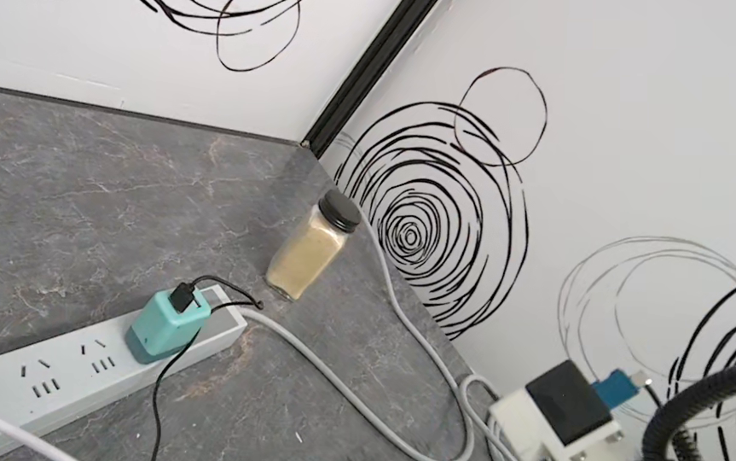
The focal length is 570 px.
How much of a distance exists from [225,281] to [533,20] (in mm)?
502

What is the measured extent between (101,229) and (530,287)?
0.524 m

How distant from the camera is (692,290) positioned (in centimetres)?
67.5

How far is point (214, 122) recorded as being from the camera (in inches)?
29.67

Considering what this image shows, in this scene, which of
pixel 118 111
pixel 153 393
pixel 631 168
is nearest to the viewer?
pixel 153 393

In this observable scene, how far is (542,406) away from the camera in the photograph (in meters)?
0.301

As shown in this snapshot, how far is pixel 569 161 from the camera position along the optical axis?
74.4 centimetres

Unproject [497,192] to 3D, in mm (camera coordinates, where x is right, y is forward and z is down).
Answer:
(157, 786, -43)

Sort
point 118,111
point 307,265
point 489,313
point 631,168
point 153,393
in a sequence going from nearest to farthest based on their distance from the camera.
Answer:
1. point 153,393
2. point 307,265
3. point 118,111
4. point 631,168
5. point 489,313

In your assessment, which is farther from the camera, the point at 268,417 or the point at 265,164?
the point at 265,164

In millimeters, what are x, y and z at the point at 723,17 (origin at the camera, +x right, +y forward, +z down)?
(348, 673, -199)

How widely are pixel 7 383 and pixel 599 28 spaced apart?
70.4cm

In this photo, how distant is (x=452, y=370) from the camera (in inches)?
27.58

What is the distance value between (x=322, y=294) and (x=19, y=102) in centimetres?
35.4

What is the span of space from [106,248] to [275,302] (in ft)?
0.577

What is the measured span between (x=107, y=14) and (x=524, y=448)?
1.741 feet

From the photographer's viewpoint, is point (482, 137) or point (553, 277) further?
point (482, 137)

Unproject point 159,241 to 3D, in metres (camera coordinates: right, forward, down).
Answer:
(-0.193, 0.499, 0.010)

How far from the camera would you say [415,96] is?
0.851 metres

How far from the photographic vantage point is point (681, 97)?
68.7 cm

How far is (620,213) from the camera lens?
2.341 feet

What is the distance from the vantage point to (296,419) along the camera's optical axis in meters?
0.467
